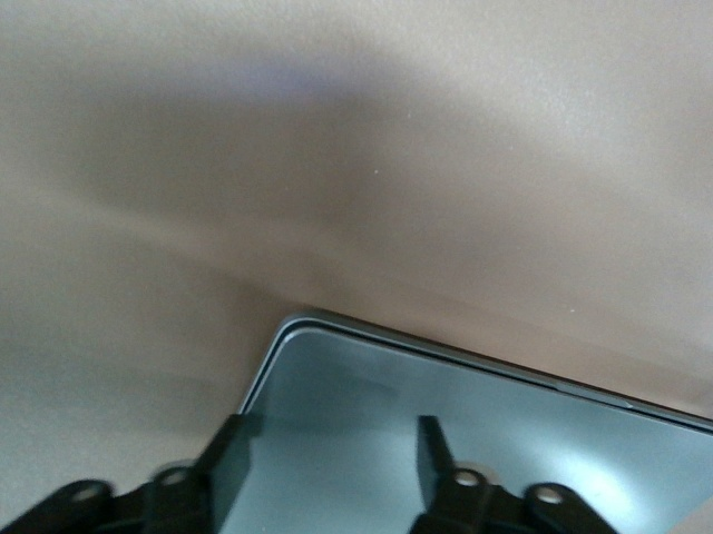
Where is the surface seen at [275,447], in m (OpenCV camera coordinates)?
(-0.034, 0.071, 0.173)

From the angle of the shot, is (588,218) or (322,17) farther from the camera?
(588,218)

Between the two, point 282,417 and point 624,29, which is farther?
point 282,417

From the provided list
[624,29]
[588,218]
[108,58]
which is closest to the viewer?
[108,58]

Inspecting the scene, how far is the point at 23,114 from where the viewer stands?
10.2 cm

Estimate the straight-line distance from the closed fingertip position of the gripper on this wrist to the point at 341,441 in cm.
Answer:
1.8

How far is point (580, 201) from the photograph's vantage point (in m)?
0.153

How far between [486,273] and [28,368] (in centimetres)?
15.7

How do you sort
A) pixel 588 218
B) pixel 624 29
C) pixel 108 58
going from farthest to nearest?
pixel 588 218 → pixel 624 29 → pixel 108 58

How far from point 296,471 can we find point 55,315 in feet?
0.363

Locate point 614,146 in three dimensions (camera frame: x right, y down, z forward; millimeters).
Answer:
(86, -42, 145)

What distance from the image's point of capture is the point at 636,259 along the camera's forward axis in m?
0.173

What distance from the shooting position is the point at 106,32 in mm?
98

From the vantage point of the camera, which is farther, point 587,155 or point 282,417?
point 282,417

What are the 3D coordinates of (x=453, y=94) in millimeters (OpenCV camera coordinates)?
(27, -51, 123)

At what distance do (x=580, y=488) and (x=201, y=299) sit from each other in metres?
0.239

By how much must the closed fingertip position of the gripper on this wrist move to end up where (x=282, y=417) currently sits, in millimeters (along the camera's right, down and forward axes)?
(-20, -6, 1)

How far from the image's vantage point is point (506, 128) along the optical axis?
13.2cm

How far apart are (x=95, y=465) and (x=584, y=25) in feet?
0.732

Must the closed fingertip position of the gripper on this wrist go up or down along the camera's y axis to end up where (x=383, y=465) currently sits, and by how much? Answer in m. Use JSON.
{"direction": "down", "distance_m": 0.025}

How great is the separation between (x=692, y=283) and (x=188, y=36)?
0.704 ft

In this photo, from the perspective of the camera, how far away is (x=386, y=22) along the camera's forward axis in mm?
110

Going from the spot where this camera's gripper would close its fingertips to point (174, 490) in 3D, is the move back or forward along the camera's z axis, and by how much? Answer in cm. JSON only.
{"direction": "back", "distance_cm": 5.7}

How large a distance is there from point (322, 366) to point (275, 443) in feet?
0.137

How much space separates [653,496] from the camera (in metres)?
0.275

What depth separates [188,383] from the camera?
0.503 ft

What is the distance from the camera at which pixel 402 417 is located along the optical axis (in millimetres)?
181
